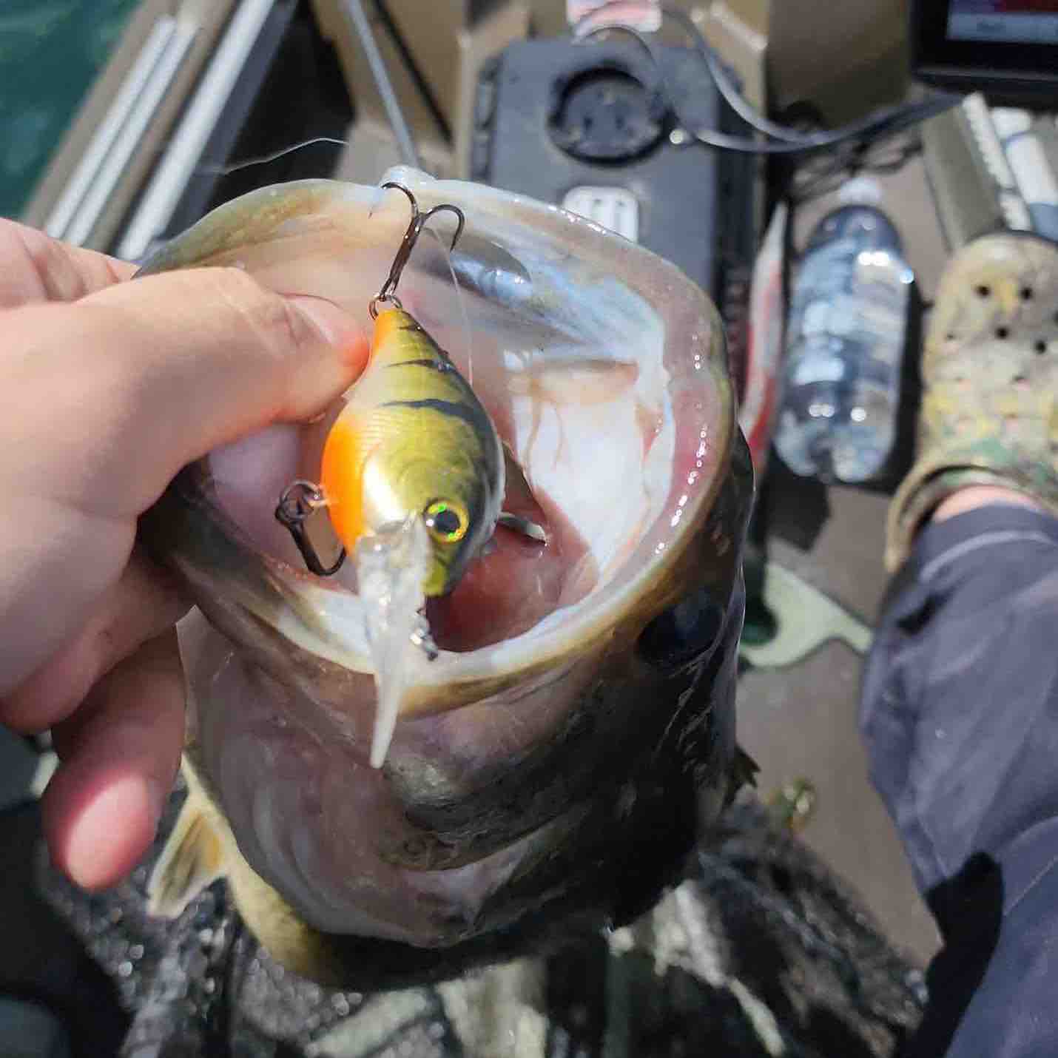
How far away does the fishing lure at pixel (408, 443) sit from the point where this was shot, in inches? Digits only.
11.9

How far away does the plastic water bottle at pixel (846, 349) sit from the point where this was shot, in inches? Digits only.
32.4

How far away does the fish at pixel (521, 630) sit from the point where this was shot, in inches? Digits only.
13.3

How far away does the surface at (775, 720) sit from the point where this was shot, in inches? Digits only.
29.2

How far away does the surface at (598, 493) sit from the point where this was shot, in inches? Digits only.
13.9

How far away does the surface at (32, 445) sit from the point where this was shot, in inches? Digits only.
11.6

